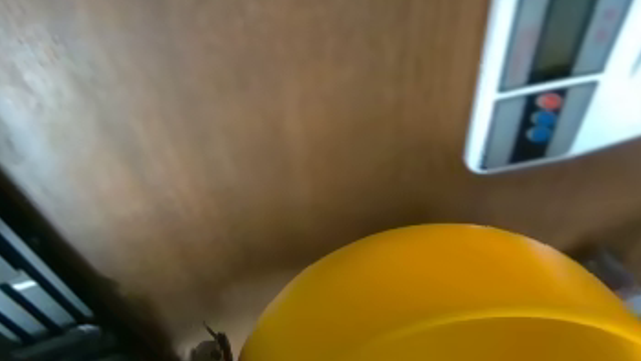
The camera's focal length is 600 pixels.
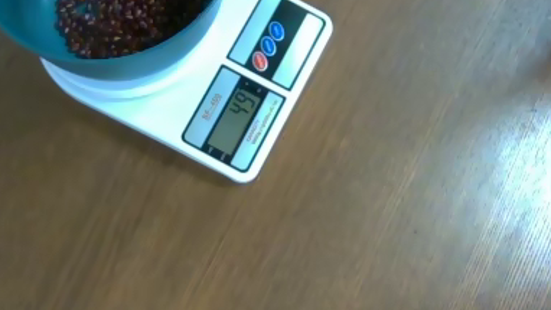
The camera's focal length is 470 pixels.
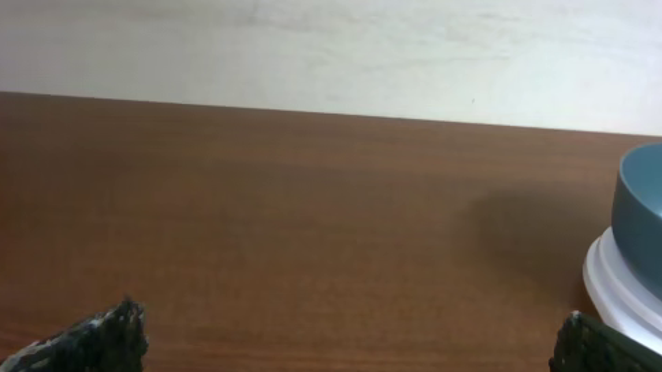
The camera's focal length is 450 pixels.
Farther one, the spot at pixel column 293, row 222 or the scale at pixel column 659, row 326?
The spot at pixel column 293, row 222
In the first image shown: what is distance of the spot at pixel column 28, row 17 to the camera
22.1cm
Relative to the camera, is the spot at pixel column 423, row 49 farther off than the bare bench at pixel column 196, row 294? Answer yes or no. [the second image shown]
Yes
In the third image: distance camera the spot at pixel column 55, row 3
59.0cm
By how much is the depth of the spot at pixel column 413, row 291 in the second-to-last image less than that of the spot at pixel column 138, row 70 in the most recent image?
28.2cm
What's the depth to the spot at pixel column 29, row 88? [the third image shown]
66.0cm
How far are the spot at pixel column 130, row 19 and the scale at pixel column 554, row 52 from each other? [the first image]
20.9cm
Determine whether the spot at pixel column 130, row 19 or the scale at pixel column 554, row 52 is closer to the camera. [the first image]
The spot at pixel column 130, row 19
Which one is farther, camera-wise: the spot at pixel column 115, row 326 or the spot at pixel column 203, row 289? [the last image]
The spot at pixel column 203, row 289
